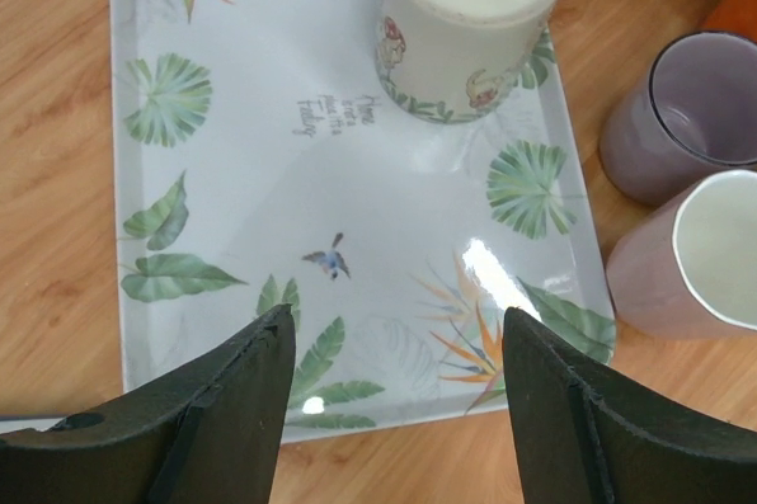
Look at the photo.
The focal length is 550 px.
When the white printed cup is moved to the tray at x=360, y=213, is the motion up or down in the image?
Down.

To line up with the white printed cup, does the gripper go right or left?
Right.

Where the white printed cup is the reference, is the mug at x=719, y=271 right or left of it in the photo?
Right.

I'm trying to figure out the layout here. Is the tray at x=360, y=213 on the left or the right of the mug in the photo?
Left.

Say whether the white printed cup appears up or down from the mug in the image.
Up.

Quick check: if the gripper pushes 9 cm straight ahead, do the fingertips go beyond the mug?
No.

